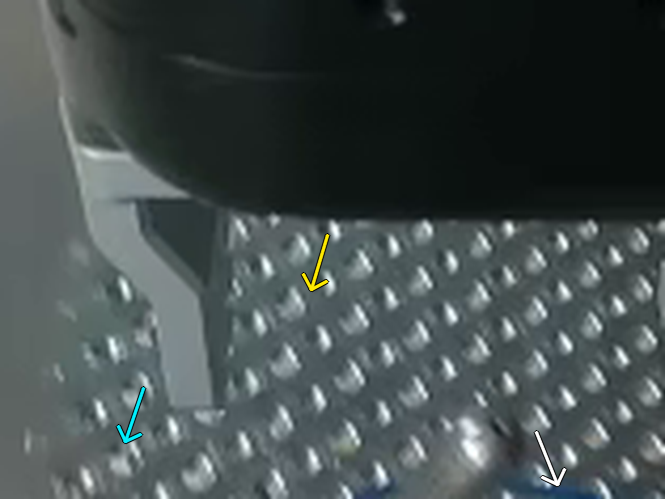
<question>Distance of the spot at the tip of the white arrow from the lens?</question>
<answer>0.380 meters</answer>
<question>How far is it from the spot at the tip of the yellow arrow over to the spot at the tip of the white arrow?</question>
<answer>0.094 meters</answer>
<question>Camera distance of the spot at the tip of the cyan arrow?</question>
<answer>0.344 meters</answer>
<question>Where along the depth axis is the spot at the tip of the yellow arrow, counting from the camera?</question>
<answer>0.390 meters</answer>
